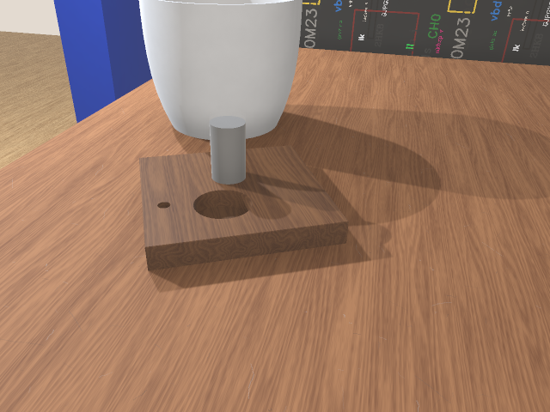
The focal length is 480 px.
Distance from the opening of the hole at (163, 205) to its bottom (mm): 4
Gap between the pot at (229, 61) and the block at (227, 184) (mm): 66
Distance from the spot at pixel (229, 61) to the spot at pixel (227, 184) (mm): 156
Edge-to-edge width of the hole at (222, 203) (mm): 50
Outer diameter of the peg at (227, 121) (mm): 32
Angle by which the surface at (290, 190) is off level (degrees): 0
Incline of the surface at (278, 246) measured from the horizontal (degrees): 90
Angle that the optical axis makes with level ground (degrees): 30
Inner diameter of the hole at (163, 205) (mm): 11
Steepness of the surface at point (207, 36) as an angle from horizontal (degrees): 89
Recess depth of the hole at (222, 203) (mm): 17
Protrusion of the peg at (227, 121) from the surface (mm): 54
